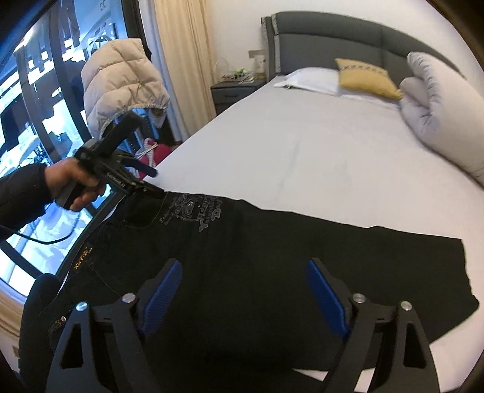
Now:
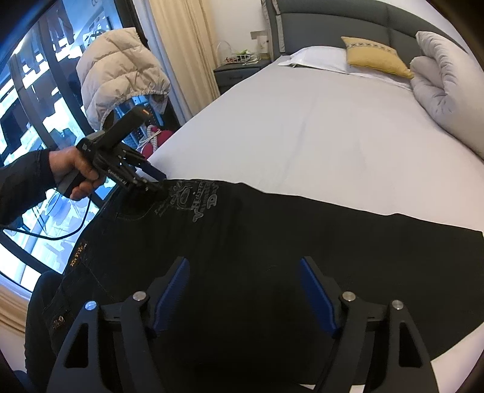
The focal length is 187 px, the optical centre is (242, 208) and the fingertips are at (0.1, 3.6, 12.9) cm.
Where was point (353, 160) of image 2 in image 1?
[340, 180]
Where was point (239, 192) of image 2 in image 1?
[241, 208]
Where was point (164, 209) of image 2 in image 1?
[169, 218]
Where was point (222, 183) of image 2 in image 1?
[225, 199]
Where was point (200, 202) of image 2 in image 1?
[205, 214]
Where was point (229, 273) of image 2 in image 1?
[232, 276]
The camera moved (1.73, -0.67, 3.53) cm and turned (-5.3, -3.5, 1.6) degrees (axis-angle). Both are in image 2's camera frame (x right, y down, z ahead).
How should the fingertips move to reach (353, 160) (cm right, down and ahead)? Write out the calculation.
Match in image 1: (340, 180)
Lens distortion: too large to triangulate
Depth by eye ~ 26.6 cm
Right of the camera ~ 18.6 cm
Down from the camera ~ -8.1 cm
From the fingertips = (right, down, depth) - fingertips = (18.6, -8.1, 26.6) - (0.1, 3.6, 12.9) = (18.5, -11.7, 13.7) cm
Between the fingers? no
